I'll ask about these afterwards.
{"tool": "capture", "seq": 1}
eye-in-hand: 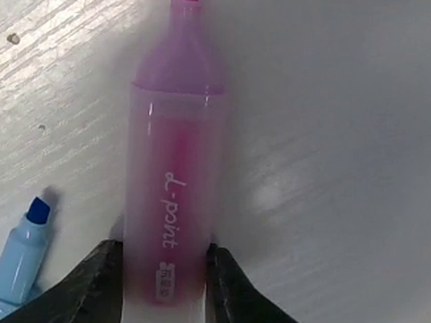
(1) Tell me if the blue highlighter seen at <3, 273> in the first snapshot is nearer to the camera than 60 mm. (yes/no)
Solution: No
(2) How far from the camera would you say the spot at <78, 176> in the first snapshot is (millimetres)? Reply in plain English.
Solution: Roughly 139 mm.
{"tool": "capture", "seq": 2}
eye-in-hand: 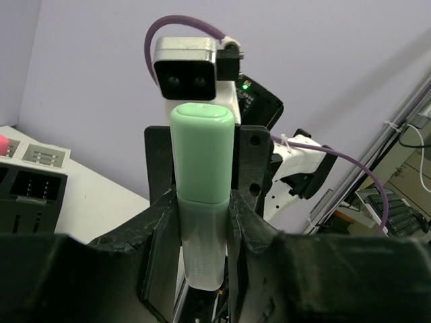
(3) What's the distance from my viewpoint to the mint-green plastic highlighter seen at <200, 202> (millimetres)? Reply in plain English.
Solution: 107 mm or so.
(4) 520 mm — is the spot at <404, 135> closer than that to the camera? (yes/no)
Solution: No
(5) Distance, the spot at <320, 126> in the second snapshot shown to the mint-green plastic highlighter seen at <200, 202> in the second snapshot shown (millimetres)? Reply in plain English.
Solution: It's about 691 mm.
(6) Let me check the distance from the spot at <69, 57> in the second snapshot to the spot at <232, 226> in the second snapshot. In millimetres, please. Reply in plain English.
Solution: Estimated: 874 mm.
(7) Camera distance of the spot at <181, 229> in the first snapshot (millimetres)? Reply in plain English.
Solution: 133 mm or so.
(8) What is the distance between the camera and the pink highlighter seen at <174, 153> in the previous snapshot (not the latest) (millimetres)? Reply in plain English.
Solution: 126 mm, roughly.
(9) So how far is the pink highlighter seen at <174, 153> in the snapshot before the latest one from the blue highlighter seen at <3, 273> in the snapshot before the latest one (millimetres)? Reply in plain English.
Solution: approx 60 mm
